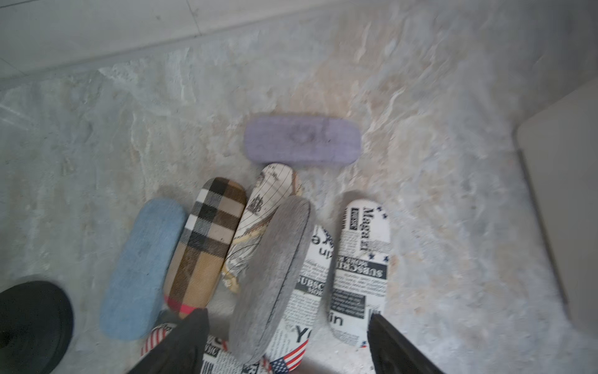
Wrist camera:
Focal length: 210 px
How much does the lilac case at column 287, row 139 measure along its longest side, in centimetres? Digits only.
15.9
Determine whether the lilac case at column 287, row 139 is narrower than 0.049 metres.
No.
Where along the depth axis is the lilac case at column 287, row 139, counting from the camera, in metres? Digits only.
0.278
